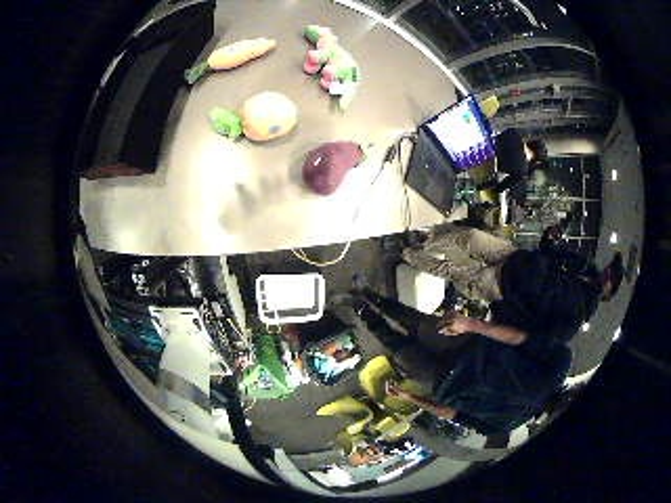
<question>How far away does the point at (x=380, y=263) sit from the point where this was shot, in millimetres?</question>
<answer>1394 mm</answer>
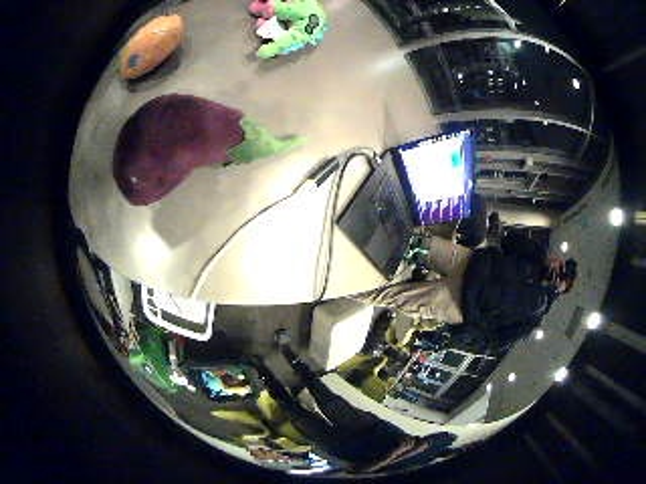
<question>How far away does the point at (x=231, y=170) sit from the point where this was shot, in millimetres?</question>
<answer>159 mm</answer>
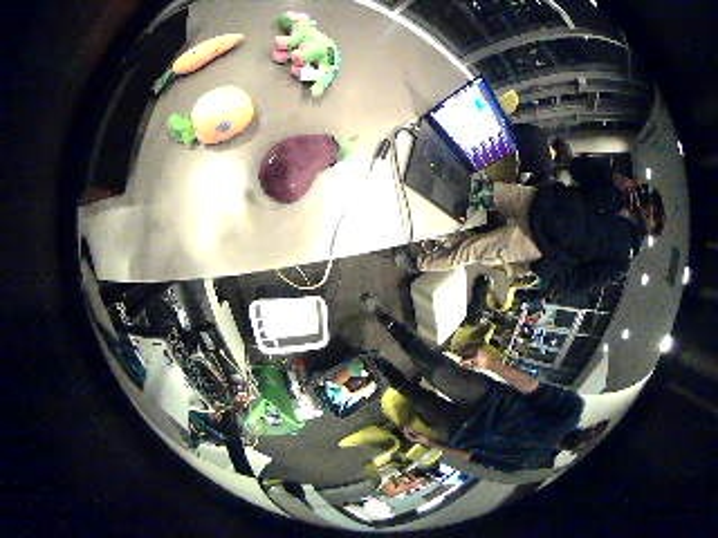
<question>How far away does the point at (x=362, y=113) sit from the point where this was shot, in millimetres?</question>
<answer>366 mm</answer>
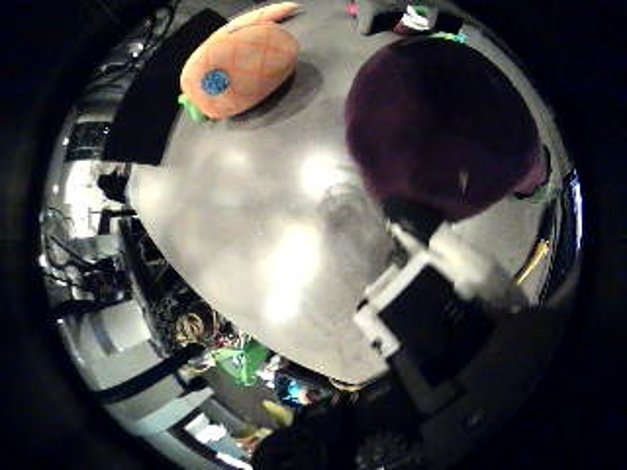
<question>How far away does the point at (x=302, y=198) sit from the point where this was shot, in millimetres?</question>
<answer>107 mm</answer>
